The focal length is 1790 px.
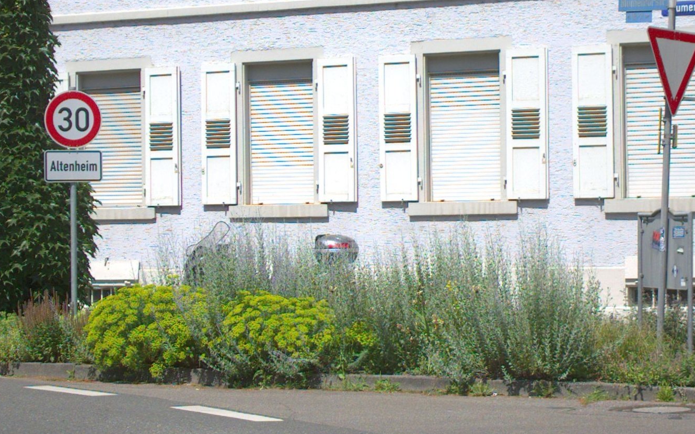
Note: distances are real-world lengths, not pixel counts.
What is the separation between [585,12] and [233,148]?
506 cm

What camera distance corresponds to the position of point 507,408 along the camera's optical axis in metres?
14.2

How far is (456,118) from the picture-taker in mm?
23013

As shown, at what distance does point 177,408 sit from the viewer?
1408 centimetres

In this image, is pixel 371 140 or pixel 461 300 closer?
pixel 461 300

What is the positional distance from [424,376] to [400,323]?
518 mm

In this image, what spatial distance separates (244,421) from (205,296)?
4.29m

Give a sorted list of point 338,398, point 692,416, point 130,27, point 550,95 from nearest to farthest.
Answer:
point 692,416 → point 338,398 → point 550,95 → point 130,27

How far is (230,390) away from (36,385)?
6.57 ft

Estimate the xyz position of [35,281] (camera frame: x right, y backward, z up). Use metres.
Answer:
(-3.37, -19.29, -0.69)

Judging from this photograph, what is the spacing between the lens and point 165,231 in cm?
2443

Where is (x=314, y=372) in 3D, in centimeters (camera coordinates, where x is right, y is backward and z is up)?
(-29, -1574, -136)

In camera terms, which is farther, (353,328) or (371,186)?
(371,186)

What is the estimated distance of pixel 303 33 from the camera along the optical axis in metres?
23.7

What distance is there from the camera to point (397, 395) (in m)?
15.3

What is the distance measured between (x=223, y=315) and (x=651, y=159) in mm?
7754

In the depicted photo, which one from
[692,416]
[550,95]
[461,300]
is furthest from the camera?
[550,95]

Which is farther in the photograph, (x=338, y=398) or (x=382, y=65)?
(x=382, y=65)

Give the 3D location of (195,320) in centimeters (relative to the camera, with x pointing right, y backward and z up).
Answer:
(-140, -1646, -94)

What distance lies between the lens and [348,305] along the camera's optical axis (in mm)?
15825

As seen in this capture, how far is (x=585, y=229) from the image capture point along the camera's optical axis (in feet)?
72.9

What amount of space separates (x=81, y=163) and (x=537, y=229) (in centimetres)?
650

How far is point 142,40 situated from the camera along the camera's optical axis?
24.6m
